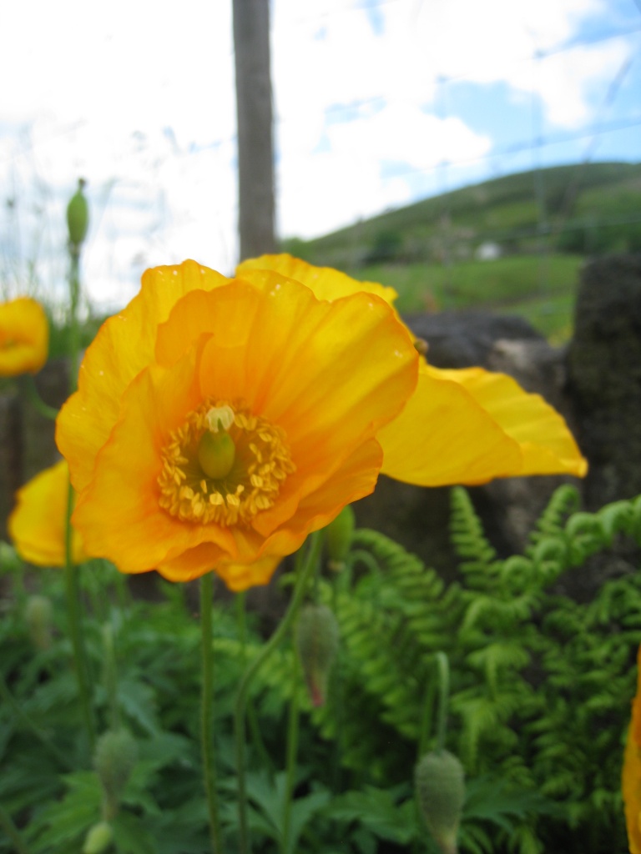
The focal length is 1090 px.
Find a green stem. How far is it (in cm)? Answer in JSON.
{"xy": [78, 627], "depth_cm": 29.6}
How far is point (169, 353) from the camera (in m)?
0.199
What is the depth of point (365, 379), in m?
0.203
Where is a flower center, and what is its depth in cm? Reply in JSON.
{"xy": [223, 465], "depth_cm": 20.6}
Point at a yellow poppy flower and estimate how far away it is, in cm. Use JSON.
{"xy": [228, 420], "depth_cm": 20.3}
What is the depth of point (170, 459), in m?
0.204
